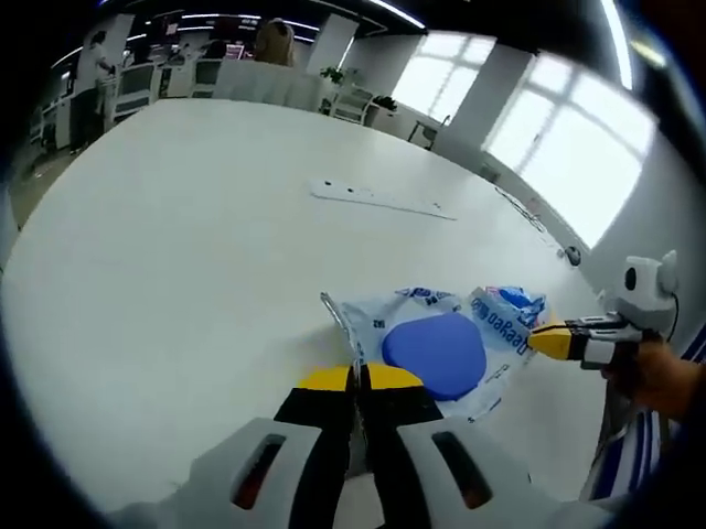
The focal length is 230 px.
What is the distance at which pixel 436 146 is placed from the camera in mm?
1414

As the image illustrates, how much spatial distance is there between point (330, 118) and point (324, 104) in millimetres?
2489

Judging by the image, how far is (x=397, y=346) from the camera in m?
0.147

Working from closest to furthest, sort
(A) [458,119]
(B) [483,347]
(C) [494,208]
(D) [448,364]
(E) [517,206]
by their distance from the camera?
(D) [448,364]
(B) [483,347]
(C) [494,208]
(E) [517,206]
(A) [458,119]

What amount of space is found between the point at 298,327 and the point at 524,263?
53.9cm

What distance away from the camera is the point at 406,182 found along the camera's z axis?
0.458 meters

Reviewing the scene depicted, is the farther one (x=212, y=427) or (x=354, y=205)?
(x=354, y=205)

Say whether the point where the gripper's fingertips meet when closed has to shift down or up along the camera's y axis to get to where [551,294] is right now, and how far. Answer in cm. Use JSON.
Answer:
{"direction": "down", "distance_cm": 2.8}

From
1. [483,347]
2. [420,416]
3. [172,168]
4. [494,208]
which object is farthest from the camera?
[494,208]

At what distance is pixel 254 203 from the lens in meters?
0.223

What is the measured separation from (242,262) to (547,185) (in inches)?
104.68

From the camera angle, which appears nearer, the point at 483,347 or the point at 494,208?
the point at 483,347

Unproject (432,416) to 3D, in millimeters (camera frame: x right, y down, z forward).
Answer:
(25, 53, 64)

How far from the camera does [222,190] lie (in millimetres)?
218

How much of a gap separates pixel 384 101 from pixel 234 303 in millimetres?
3523

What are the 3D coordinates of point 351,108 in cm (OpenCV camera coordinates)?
(-10.6, -204.4, 259.5)

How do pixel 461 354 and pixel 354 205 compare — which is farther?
pixel 354 205

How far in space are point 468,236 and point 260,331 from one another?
37.9 cm

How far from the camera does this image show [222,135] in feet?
1.045

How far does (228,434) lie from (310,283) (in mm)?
128

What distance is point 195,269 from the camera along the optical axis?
143mm

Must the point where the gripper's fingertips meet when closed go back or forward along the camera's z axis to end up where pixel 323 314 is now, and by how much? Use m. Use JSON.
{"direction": "forward", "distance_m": 0.042}

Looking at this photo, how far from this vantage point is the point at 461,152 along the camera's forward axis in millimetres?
1450

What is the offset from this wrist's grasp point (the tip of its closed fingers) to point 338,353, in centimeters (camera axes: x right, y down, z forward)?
(-1.2, 1.1, 2.4)

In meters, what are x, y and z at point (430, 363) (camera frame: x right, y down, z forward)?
(0.050, 0.070, 0.146)

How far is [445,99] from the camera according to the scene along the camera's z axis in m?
2.651

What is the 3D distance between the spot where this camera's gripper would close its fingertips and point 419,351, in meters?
0.053
